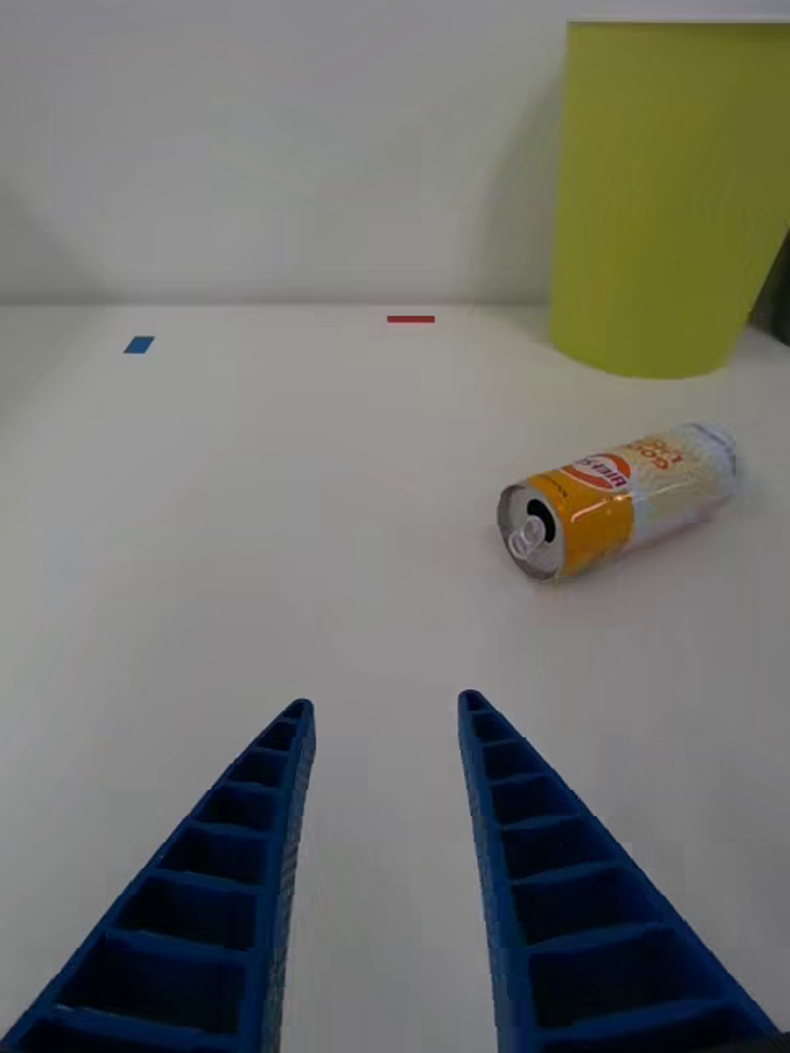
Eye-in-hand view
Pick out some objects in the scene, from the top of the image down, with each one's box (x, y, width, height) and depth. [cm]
1. yellow-green bin: [551, 23, 239, 354]; 43.4 cm
2. orange and white can: [497, 423, 239, 156]; 30.5 cm

